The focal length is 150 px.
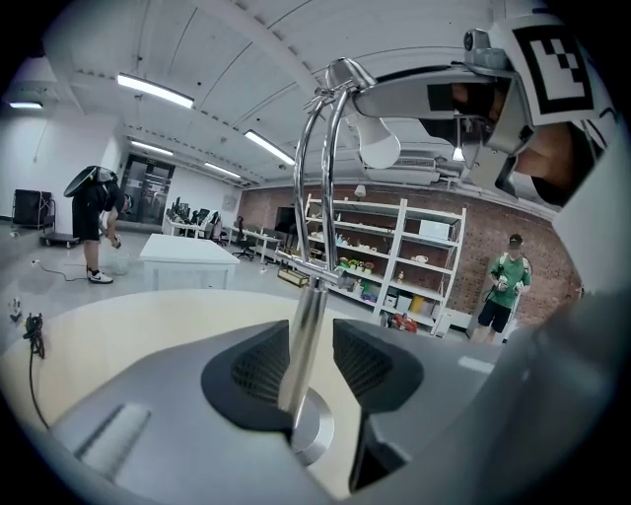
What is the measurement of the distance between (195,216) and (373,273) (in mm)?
4974

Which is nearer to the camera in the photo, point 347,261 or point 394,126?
point 394,126

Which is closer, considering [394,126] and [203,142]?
[394,126]

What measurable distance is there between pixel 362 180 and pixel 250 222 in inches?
171.03

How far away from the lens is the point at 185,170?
155.27 inches

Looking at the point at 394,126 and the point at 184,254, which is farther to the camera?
the point at 394,126

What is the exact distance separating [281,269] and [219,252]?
234.7 cm

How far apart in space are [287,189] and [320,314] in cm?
510.8

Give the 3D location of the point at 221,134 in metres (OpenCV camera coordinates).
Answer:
(-1.984, -2.583, 2.517)

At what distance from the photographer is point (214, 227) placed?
3.344 metres

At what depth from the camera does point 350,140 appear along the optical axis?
6.948 feet

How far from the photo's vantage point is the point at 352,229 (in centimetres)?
309.8

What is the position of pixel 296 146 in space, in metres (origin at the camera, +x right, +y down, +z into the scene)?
(-0.309, -2.287, 2.875)

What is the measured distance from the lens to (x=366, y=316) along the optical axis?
2.188 meters

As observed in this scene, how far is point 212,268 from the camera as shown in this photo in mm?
831

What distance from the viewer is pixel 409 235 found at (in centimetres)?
212.0

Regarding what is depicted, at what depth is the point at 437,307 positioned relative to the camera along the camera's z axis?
214.3 centimetres
